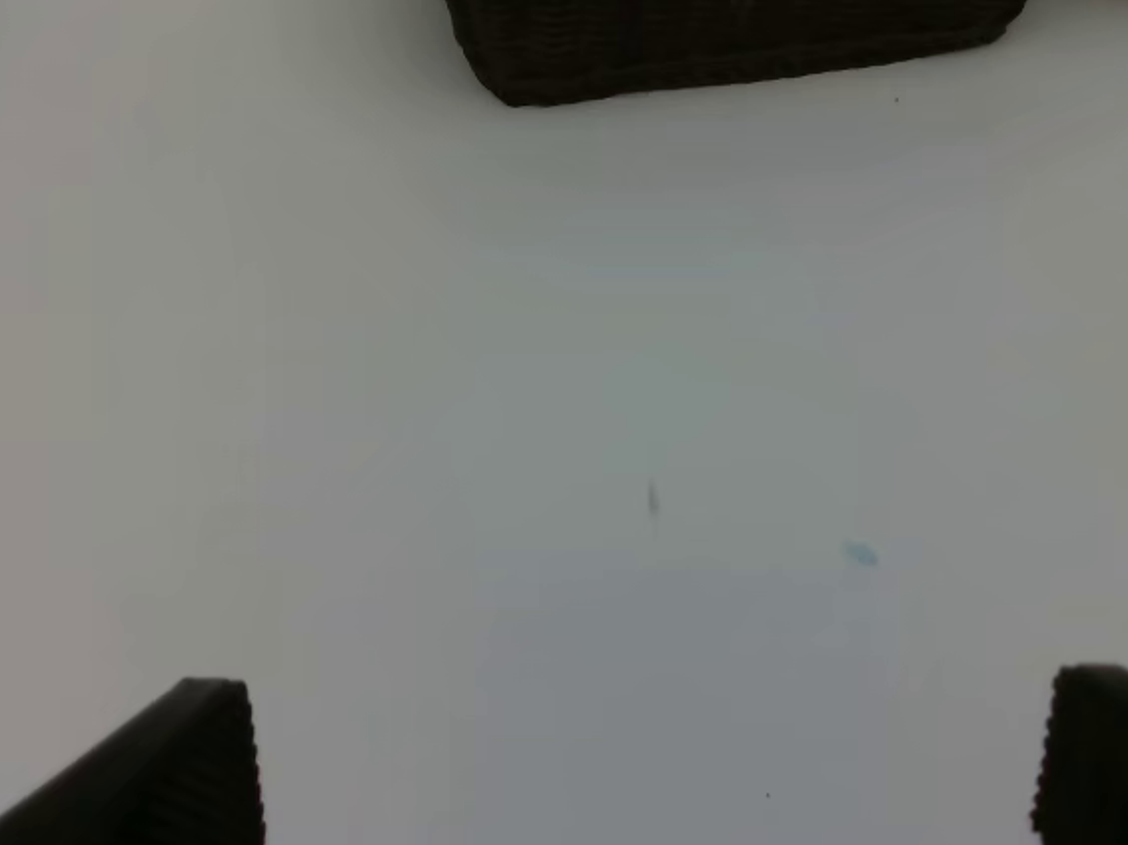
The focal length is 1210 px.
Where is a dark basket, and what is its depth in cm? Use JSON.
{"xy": [565, 14], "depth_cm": 48.1}
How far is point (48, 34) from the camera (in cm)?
56.0
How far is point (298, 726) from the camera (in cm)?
36.8
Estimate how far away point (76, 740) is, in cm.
36.6
